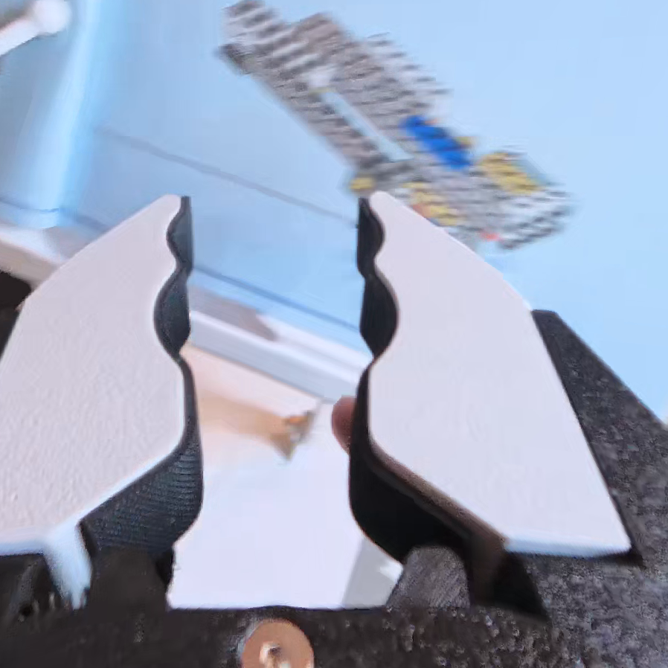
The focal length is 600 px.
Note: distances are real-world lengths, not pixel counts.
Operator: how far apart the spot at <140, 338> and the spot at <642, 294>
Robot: 13.0 centimeters.
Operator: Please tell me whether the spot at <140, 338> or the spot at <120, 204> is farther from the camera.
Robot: The spot at <120, 204>.
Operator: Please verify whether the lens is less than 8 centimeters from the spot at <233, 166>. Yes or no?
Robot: No.
